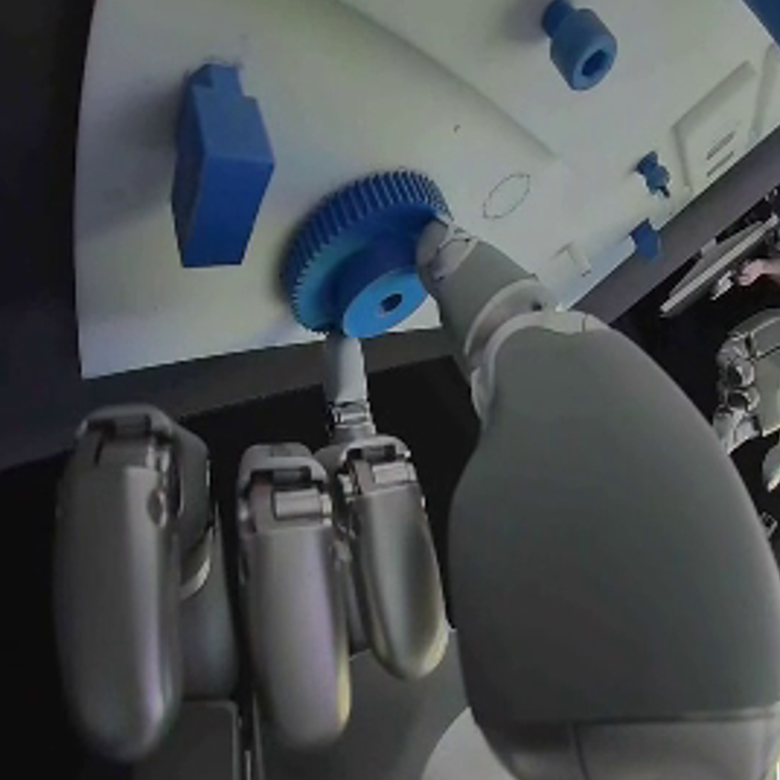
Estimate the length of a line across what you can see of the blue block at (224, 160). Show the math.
Physical span ≈ 3.1 cm
Opposite edges: (224, 65), (224, 266)
Apparent span = 266 − 65 = 201 px
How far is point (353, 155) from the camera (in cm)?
9.4
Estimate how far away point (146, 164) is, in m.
0.061
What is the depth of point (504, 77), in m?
0.080
